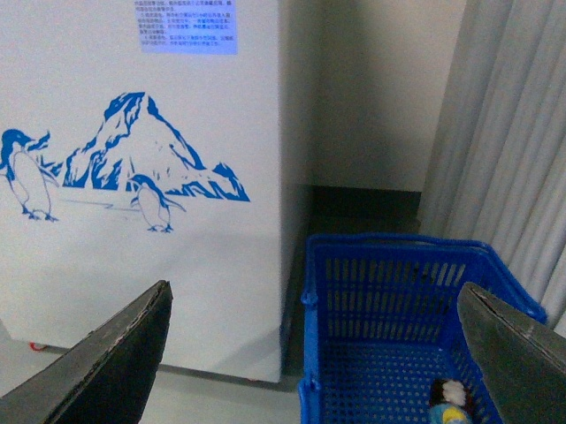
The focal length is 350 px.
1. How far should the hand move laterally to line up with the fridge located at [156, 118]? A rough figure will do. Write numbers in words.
Left: fifteen centimetres
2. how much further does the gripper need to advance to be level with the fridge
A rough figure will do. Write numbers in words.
Thirty-two centimetres
